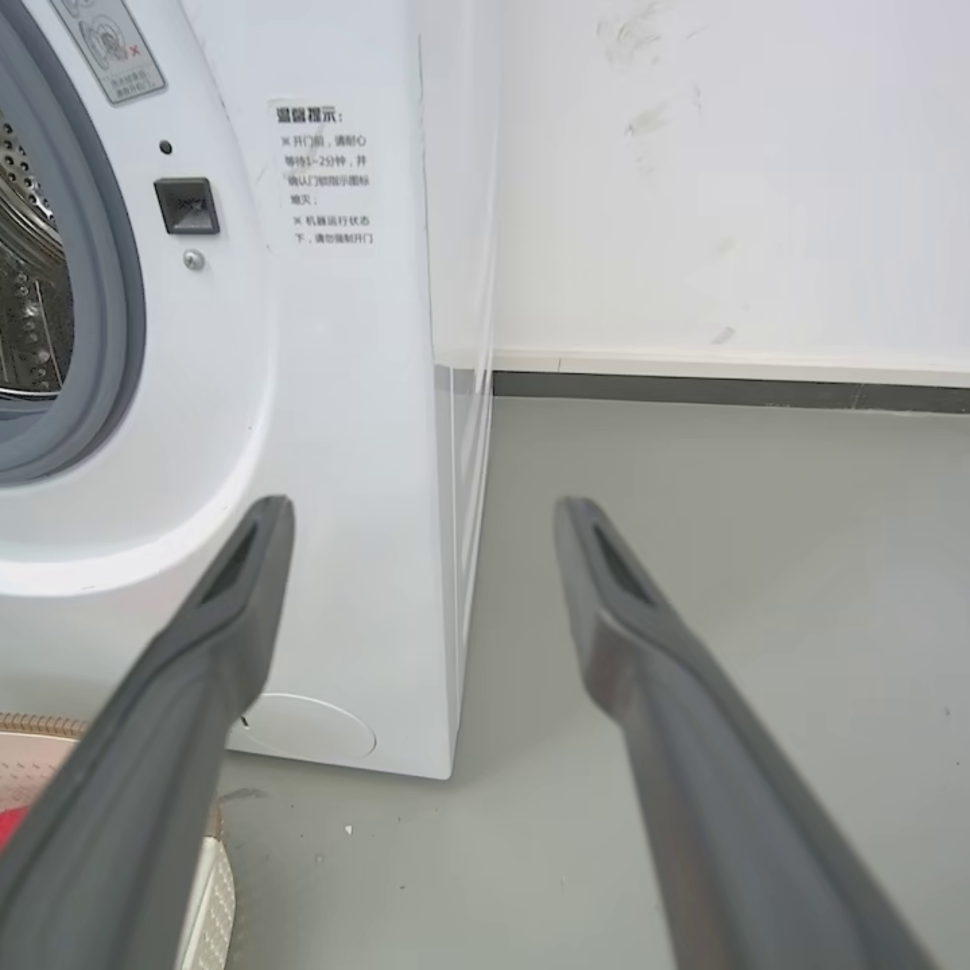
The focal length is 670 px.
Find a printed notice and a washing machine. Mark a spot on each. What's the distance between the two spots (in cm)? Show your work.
Printed notice: at (325, 150), depth ≈ 22.6 cm
Washing machine: at (24, 264), depth ≈ 68.2 cm
Difference in the image plane ≈ 38.8 cm
Depth difference = 68.2 − 22.6 = 45.6 cm
Straight-line distance = √(difference in the image plane² + depth difference²) = √(38.8² + 45.6²) = 59.9 cm
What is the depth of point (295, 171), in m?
0.233
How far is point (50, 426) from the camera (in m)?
0.362
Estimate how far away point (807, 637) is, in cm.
64.4
